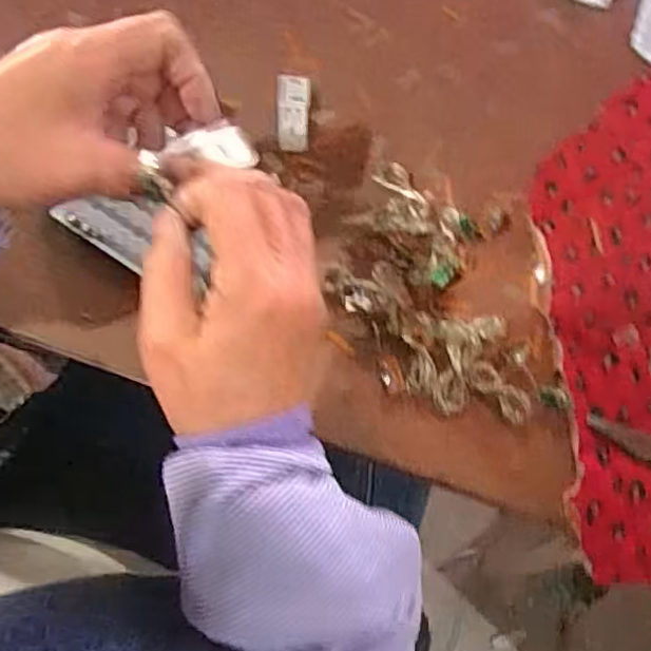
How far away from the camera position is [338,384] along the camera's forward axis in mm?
406

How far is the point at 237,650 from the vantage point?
11.65 inches

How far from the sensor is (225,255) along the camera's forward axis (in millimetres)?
293

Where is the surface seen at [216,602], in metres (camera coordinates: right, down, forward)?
(-0.047, 0.123, 0.285)

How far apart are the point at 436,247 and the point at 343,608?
0.233m

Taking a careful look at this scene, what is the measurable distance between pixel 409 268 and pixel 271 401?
162mm

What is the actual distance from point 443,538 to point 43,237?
30.99 inches

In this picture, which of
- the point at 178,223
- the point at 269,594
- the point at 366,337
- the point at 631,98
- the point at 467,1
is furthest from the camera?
the point at 467,1

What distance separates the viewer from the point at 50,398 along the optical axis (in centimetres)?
55.8

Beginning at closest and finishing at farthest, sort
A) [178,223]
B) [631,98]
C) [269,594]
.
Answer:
[269,594] → [178,223] → [631,98]

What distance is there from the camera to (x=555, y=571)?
955 millimetres

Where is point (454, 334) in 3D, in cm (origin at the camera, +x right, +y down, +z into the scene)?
(7.9, 0.8, 40.3)

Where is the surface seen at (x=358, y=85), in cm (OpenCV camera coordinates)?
(2.7, -16.1, 50.1)

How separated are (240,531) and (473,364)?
0.598 feet

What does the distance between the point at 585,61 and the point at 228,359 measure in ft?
1.161

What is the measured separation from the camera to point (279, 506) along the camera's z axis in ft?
0.923

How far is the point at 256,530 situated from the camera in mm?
277

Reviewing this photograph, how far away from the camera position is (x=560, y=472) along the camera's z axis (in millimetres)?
364

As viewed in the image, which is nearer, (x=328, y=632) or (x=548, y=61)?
(x=328, y=632)

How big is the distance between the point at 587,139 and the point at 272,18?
238mm

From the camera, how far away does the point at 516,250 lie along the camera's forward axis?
0.428 meters

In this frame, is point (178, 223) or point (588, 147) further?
point (588, 147)
